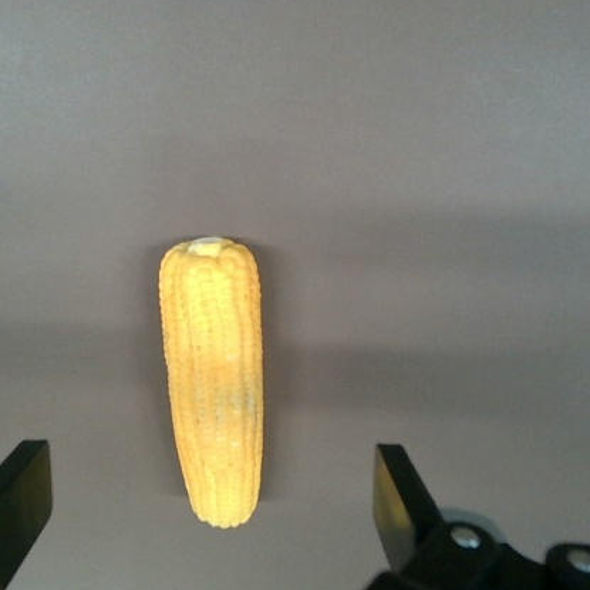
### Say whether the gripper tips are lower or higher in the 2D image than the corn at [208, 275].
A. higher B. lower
B

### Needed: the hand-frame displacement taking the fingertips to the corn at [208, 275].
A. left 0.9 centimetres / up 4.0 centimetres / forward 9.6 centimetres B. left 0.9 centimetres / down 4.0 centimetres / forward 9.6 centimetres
A

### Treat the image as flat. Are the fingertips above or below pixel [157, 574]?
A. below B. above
B

